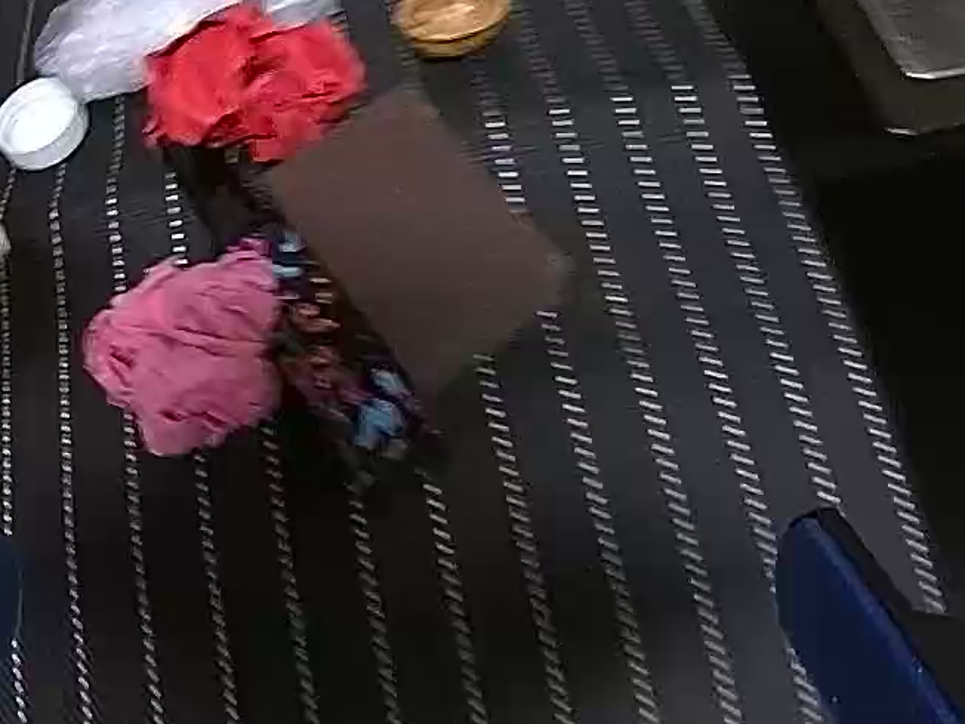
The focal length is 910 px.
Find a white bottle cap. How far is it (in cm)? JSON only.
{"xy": [37, 122], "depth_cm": 29.1}
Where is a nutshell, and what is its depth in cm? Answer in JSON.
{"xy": [455, 11], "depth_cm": 28.9}
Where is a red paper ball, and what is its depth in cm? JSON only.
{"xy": [252, 82], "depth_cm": 25.1}
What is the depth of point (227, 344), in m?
0.21
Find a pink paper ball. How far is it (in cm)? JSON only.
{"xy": [193, 348], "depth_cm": 21.2}
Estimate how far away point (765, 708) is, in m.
0.19
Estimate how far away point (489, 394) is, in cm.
24.0
